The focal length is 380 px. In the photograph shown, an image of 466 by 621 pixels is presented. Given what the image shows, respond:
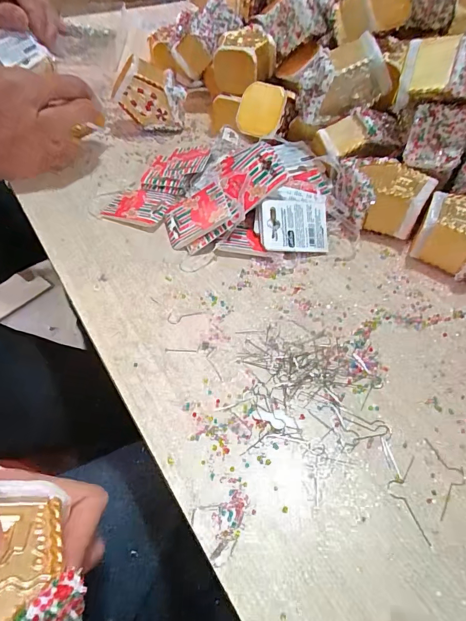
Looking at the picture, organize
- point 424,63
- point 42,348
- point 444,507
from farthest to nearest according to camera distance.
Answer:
1. point 42,348
2. point 424,63
3. point 444,507

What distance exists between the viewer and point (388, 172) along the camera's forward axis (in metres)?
0.336

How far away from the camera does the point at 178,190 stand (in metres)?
0.368

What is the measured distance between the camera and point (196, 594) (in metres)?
0.273

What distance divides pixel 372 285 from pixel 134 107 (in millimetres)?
341

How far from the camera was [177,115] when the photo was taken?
0.443 metres

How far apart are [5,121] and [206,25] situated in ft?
0.864

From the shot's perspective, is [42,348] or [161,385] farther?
[42,348]

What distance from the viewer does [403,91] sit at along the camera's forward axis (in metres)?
0.326

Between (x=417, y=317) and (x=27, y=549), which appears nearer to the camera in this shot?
(x=27, y=549)

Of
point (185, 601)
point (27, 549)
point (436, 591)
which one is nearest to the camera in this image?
point (27, 549)

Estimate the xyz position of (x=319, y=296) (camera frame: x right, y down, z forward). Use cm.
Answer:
(6.8, -1.1, 29.8)

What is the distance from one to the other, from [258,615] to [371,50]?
0.417 meters

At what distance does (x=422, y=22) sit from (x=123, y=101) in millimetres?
353

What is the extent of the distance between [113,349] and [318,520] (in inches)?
6.47

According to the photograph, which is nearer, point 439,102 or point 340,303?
point 340,303

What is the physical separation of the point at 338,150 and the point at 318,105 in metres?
0.050

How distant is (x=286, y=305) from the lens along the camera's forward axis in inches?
11.48

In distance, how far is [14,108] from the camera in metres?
0.327

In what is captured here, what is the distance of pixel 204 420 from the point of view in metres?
0.230

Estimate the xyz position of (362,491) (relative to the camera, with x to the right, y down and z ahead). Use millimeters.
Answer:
(71, 99, 208)

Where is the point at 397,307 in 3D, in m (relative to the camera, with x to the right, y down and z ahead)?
(0.128, -0.002, 0.294)

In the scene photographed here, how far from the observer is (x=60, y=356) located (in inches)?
19.39
